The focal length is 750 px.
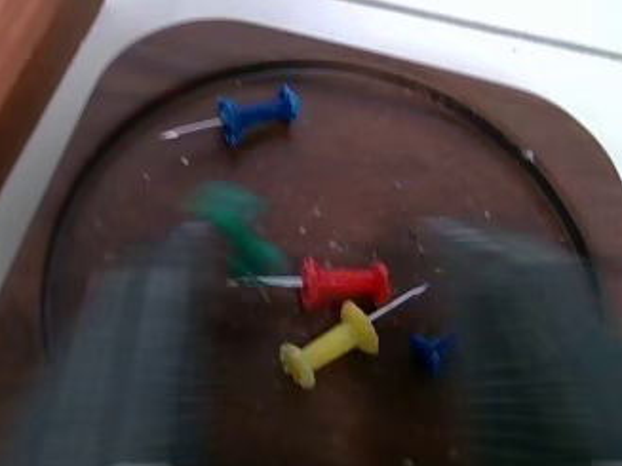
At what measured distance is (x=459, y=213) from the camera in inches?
5.30

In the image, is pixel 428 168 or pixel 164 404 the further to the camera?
pixel 428 168

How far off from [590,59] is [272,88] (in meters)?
0.07

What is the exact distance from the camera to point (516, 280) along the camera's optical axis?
80mm

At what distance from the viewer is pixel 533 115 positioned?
5.84 inches

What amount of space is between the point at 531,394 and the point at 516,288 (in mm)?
12

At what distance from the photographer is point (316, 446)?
11.2 cm

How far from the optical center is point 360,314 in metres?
0.12

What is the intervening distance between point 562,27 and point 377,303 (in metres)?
0.09

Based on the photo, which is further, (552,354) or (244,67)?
(244,67)

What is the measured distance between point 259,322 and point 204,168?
0.03 metres

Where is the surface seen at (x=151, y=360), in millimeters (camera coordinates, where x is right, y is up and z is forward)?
(-14, -11, 65)

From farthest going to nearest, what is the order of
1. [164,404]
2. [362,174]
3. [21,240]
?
[362,174] > [21,240] > [164,404]

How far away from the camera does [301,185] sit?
0.435 feet

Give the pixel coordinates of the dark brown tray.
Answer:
[567, 164]

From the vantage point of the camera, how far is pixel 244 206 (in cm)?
12.8

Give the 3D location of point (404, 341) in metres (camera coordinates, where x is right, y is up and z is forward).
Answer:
(0.015, -0.017, 0.123)

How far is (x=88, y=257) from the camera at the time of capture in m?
0.12
